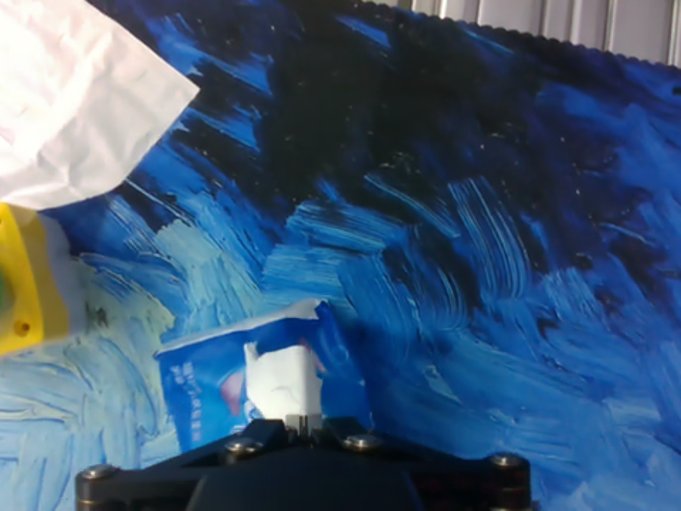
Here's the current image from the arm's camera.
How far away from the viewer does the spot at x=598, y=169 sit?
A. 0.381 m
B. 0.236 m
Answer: A
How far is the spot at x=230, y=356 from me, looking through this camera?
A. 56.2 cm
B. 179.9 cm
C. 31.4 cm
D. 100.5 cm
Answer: C
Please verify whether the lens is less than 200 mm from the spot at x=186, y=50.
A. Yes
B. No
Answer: B
